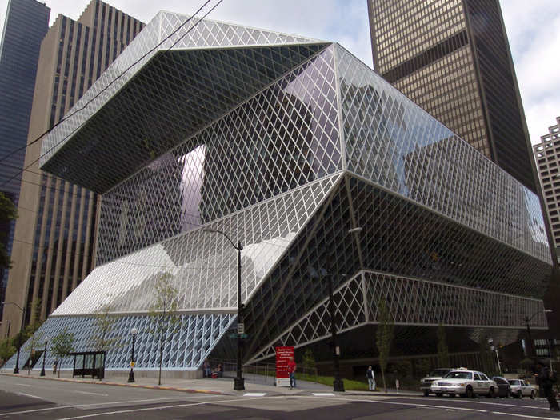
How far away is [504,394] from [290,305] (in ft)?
52.7

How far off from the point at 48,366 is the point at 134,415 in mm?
43254

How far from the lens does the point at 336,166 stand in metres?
36.0

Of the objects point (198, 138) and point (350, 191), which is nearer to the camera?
point (350, 191)

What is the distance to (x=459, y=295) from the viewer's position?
2094 inches

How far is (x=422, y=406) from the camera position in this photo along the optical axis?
16.1m

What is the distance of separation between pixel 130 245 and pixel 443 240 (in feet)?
147

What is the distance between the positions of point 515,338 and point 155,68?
70.5m

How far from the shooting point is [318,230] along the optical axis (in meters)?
35.2

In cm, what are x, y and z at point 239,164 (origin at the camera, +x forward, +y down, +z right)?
(4766, -501, -444)

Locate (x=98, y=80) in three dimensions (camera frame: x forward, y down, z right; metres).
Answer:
(58.25, -17.42, -24.35)

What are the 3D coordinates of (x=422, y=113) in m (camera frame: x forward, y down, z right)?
(54.41, -12.15, 17.92)

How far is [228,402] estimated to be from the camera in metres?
16.7

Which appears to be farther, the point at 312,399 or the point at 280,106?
the point at 280,106

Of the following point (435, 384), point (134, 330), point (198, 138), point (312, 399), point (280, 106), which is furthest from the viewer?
point (198, 138)

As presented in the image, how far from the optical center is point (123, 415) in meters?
12.5

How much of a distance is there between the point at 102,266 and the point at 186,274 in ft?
110

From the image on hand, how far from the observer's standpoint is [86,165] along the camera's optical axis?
6825 centimetres

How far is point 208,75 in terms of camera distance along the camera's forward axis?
45281 millimetres

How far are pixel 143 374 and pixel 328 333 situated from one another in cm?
1473

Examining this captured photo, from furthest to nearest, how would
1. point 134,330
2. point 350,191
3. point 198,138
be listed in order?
1. point 198,138
2. point 350,191
3. point 134,330

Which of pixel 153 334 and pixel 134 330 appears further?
pixel 153 334

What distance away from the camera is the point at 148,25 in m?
49.2
